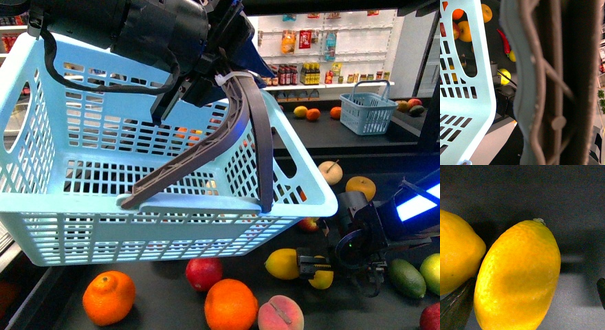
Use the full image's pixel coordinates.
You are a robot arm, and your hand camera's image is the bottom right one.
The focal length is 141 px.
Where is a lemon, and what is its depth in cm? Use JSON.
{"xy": [517, 278], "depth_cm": 7.4}
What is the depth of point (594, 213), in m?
0.12
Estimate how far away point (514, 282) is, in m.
0.07
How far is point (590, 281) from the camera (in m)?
0.13
